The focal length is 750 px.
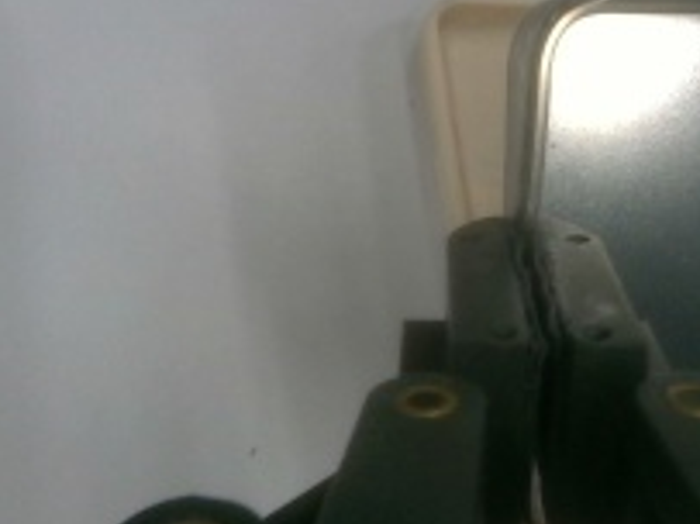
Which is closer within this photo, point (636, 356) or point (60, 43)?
point (636, 356)

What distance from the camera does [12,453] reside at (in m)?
0.17

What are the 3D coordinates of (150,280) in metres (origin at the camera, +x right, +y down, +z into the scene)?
(-0.046, 0.004, 0.183)

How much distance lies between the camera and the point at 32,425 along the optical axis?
172 mm

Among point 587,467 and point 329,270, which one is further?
point 329,270

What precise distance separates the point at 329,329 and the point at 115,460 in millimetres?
54

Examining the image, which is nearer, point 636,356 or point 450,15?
point 636,356

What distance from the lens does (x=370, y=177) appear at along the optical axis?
0.20 metres

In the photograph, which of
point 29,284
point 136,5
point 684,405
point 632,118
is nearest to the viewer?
point 684,405

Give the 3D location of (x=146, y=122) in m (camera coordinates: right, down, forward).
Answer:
(-0.050, -0.035, 0.195)

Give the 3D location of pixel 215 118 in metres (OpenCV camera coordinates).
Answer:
(-0.034, -0.037, 0.197)

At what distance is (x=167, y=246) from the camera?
186 mm

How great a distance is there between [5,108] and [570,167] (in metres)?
0.15

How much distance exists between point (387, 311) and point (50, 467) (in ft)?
0.27

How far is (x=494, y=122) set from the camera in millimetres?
207

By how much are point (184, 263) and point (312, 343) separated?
0.04 m

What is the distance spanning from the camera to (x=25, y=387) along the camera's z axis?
174 millimetres

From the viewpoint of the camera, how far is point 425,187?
0.653ft

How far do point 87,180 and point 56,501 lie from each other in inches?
2.86

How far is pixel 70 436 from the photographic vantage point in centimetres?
17.2

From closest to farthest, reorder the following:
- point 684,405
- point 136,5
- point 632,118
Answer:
point 684,405
point 632,118
point 136,5

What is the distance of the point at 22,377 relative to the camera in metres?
0.17

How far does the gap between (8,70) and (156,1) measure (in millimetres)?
41
